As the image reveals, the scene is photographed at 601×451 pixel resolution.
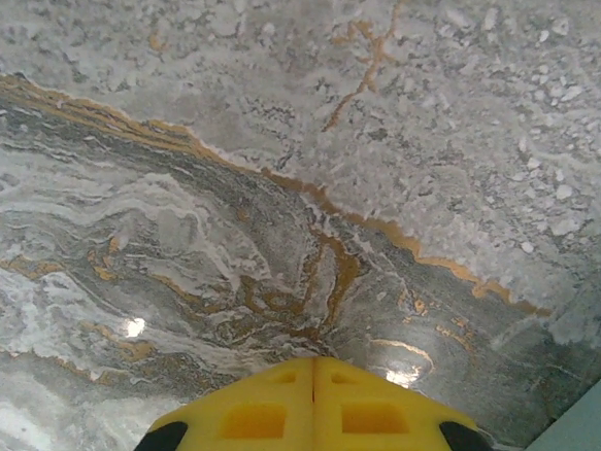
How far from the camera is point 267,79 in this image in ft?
0.252

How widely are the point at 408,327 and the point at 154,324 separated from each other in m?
0.057

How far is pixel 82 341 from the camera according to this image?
0.294 ft

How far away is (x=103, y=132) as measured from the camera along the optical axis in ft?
0.258

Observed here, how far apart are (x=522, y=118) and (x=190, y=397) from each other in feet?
0.310

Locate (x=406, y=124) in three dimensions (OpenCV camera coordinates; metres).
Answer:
(0.021, -0.020, 0.080)

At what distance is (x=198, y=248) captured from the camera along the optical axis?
0.279 feet

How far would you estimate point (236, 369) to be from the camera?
92 millimetres

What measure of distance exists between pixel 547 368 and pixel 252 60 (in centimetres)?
9.6

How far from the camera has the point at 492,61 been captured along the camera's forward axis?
7.7 centimetres

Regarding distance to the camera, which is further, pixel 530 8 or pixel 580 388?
pixel 580 388

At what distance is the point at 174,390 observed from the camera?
94 mm

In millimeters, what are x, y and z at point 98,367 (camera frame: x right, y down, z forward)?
(-46, 32, 92)

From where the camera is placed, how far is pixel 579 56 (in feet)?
0.253

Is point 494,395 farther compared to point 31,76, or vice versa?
point 494,395

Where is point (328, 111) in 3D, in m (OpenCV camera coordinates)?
(0.005, -0.022, 0.079)

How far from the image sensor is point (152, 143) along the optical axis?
0.079 metres

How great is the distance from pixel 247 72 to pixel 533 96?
56 mm

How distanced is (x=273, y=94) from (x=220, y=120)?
12mm
